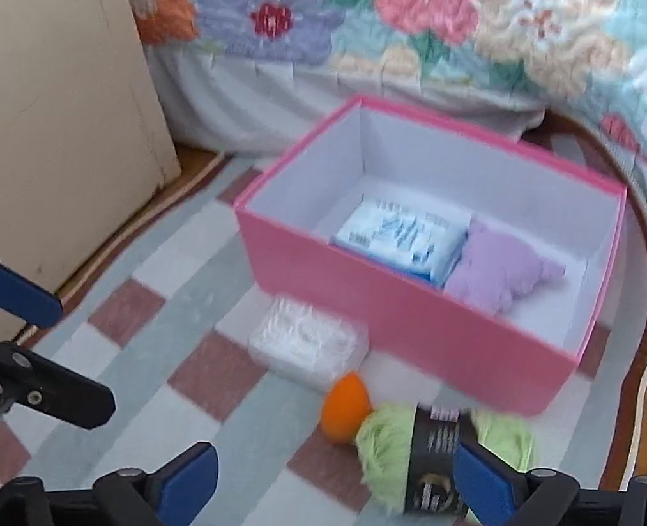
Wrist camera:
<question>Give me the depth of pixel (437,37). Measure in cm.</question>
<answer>I'd estimate 45.4 centimeters.</answer>
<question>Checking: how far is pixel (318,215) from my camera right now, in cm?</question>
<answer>I'd estimate 49.9 centimeters.</answer>
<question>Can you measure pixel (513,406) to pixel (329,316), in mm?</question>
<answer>Somewhere around 168 millimeters.</answer>
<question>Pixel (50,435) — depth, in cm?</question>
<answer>Somewhere near 36.5 centimeters.</answer>
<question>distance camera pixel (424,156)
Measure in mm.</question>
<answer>Maybe 485 millimeters.</answer>
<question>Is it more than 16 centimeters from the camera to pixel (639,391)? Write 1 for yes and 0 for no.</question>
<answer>1</answer>
